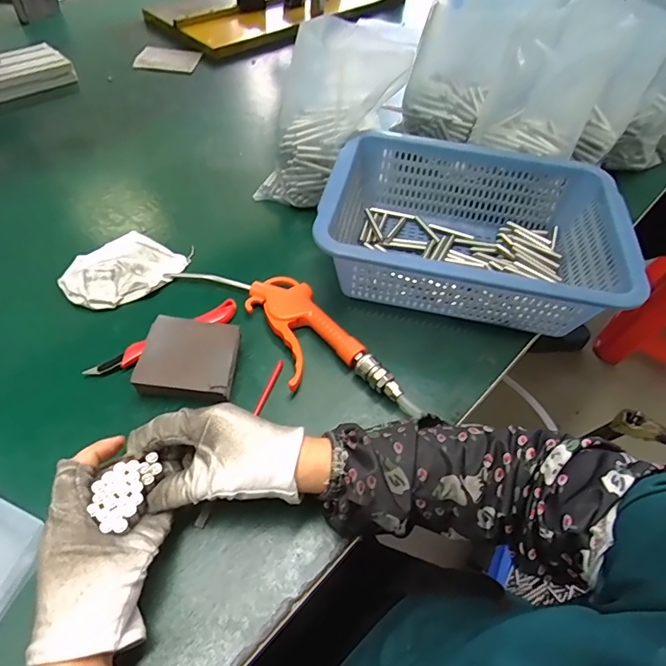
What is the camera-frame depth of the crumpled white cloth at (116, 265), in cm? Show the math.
Edge pixels: (78, 305), (191, 253)
Physical size across the view: about 13.6 cm
Size in the image = sqrt((191 - 78)^2 + (305 - 253)^2) = 124 px
Focal length: about 440 px
Depth = focal length * physical size / size in the image = 440 * 13.6 / 124 = 48.3 cm
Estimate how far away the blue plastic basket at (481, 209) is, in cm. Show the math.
Edge pixels: (317, 209), (645, 263)
Physical size across the view: about 35.9 cm
Size in the image = sqrt((645 - 317)^2 + (263 - 209)^2) = 332 px
Depth = focal length * physical size / size in the image = 440 * 35.9 / 332 = 47.6 cm
